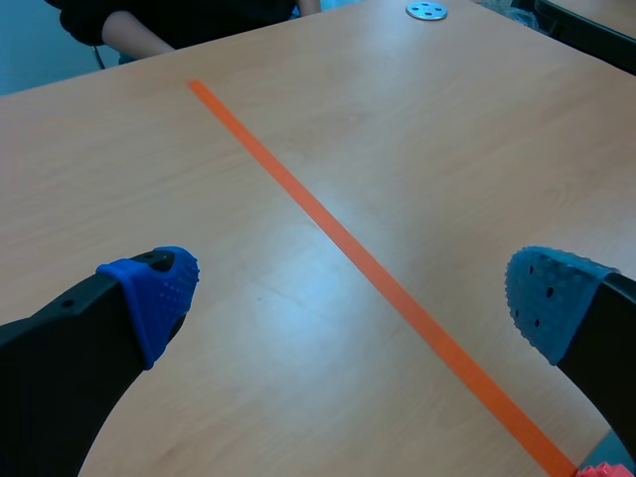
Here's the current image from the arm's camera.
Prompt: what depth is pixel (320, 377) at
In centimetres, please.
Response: Maybe 30.2 centimetres.

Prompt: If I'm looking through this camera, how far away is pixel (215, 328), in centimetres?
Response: I'd estimate 32.3 centimetres.

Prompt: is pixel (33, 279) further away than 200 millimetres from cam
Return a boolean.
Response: true

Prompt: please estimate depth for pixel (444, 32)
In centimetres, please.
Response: About 66.6 centimetres.

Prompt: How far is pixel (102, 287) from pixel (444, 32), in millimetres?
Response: Roughly 742 millimetres in a straight line.

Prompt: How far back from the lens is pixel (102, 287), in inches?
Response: Depth: 3.2 inches.

